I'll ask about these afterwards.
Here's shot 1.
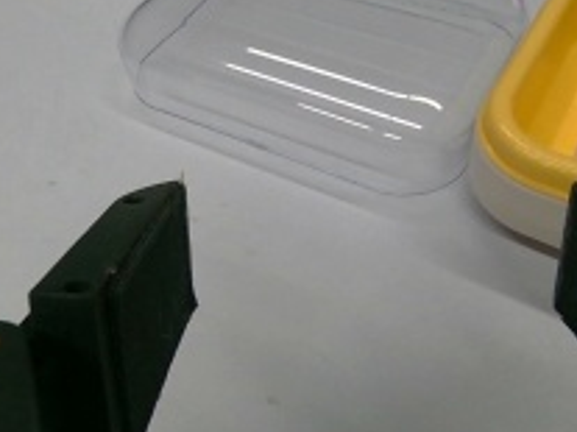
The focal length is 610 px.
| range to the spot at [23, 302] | 17.8 centimetres. |
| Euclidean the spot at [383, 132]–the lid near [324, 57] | 4.5 centimetres. |
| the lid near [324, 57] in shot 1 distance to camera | 22.7 centimetres. |
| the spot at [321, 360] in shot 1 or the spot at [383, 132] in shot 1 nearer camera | The spot at [321, 360] in shot 1. |
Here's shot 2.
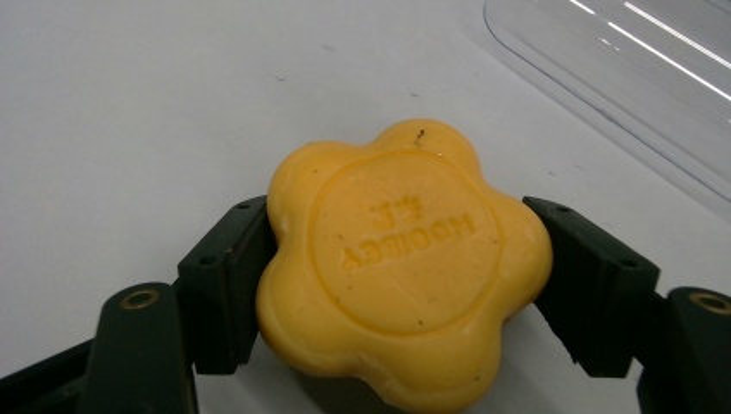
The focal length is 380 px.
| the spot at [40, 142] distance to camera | 11.8 centimetres. |
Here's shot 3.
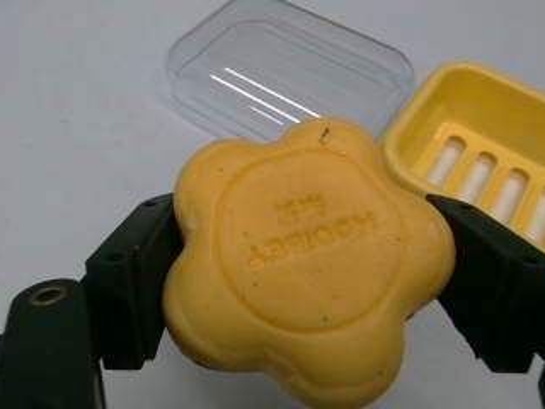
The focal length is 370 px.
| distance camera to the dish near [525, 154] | 19.5 centimetres. |
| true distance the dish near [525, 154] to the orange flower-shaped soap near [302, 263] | 18.7 centimetres. |
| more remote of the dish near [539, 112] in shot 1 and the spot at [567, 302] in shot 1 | The dish near [539, 112] in shot 1. |
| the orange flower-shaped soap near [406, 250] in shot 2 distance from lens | 6.5 centimetres. |
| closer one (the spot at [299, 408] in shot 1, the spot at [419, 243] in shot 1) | The spot at [299, 408] in shot 1. |
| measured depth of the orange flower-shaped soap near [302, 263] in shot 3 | 6.4 centimetres. |
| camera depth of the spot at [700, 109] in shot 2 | 13.7 centimetres. |
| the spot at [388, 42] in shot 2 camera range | 14.2 centimetres. |
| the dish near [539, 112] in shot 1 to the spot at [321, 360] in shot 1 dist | 9.6 centimetres. |
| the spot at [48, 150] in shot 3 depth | 20.0 centimetres. |
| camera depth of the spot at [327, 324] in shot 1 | 16.2 centimetres. |
